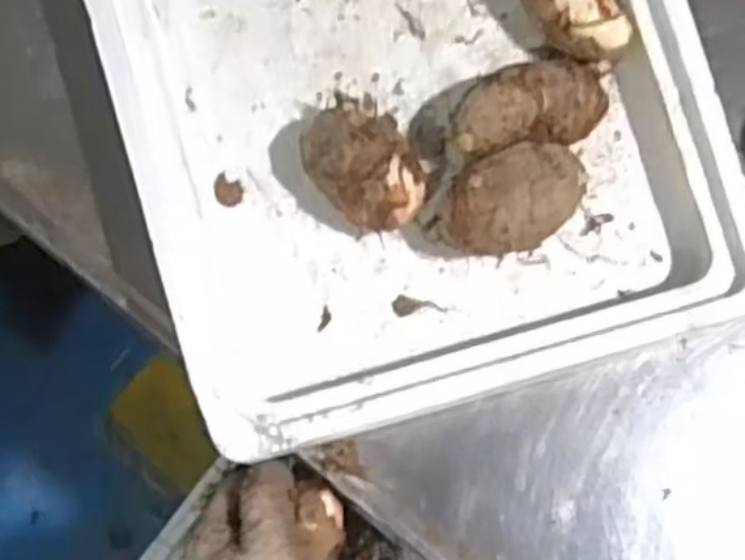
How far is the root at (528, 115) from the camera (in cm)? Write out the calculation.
Opposite edges: (448, 121), (609, 97)
Physical size ≈ 8.6 cm
Apparent size = √((609 - 448)² + (121 - 97)²) = 163 px
Focal length ≈ 920 px
Distance = focal length · physical size / apparent size = 920 · 8.6 / 163 = 48.5 cm
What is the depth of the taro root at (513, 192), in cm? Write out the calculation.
Opposite edges: (444, 196), (584, 195)
Physical size ≈ 7.2 cm
Apparent size = √((584 - 444)² + (196 - 195)²) = 140 px
Distance = focal length · physical size / apparent size = 920 · 7.2 / 140 = 47.3 cm
